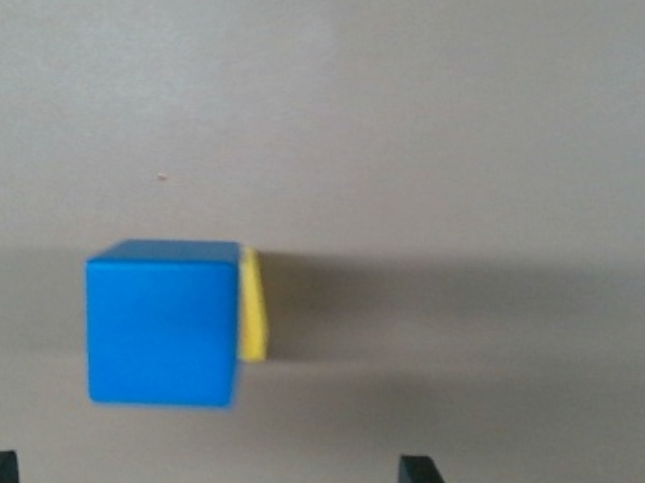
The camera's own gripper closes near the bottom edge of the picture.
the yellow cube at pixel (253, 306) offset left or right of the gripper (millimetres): right 10
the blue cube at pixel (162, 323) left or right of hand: left
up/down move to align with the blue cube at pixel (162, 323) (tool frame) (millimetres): up 28
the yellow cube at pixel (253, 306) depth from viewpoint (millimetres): 321
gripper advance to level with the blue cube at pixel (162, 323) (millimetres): 43
